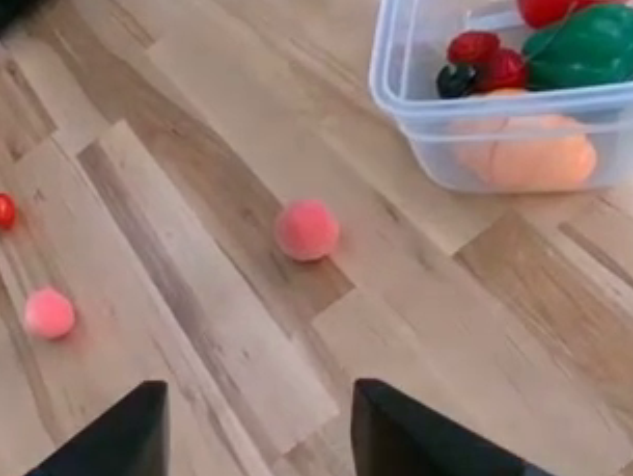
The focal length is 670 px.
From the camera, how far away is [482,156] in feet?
1.052

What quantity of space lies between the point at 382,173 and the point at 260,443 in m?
0.162

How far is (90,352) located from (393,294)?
179 millimetres

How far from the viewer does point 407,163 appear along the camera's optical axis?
388mm

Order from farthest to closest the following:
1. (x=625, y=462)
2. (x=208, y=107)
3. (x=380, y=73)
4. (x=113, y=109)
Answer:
(x=113, y=109)
(x=208, y=107)
(x=380, y=73)
(x=625, y=462)

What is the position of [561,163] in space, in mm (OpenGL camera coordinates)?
(105, 32, -321)

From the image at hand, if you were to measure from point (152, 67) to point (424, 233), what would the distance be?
0.858ft

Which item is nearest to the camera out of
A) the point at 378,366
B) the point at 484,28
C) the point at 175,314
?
the point at 378,366

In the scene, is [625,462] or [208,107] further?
[208,107]

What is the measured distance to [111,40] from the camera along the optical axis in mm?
543

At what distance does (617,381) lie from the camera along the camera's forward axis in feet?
0.972

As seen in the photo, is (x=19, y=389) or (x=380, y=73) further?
(x=19, y=389)

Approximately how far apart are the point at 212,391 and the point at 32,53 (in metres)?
0.385

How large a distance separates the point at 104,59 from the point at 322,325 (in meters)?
0.312

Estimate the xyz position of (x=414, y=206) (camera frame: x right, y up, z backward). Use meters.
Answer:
(0.049, 0.016, -0.372)

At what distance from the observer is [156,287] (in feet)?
1.291

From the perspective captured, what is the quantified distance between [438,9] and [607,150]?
0.471ft

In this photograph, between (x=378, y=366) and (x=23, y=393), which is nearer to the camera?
(x=378, y=366)

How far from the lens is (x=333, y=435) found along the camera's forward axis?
0.316 m

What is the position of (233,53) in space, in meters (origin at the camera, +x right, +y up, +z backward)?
(-0.060, 0.129, -0.485)

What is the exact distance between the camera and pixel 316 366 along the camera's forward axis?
33.8cm

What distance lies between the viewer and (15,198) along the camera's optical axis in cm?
47.8

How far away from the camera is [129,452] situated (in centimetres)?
7.4
